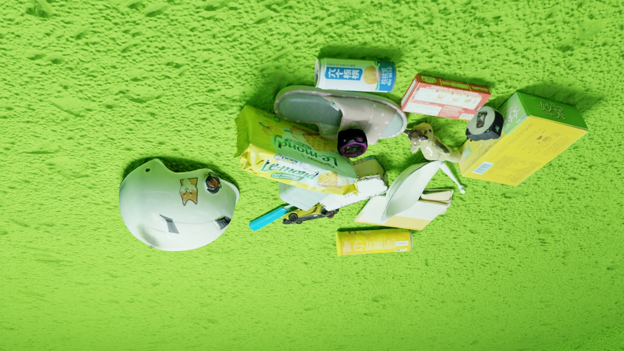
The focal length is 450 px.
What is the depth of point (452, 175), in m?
1.065
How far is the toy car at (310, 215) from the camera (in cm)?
115.3
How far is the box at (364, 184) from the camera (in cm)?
105.0
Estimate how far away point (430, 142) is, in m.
0.916
